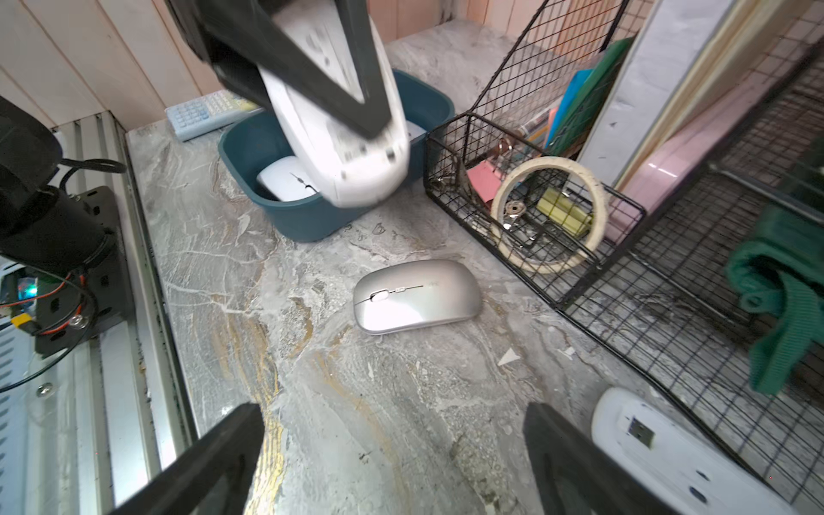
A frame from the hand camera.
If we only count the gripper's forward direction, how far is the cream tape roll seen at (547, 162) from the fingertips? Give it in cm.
19.1 cm
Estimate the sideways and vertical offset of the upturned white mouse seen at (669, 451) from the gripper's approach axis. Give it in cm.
right by 16.6 cm, down by 9.2 cm
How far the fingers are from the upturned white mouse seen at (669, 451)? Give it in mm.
195 mm
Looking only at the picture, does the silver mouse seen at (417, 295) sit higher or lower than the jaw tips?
higher
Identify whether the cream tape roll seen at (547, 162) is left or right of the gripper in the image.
right
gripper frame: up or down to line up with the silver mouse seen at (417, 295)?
down
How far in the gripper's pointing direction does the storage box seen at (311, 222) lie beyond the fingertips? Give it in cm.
19.9 cm
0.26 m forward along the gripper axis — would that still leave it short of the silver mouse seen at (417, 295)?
no
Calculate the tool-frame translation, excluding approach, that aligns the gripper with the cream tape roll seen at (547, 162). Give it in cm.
right by 12.6 cm, up by 4.4 cm
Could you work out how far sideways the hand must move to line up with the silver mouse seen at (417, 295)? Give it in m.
right by 0.015 m
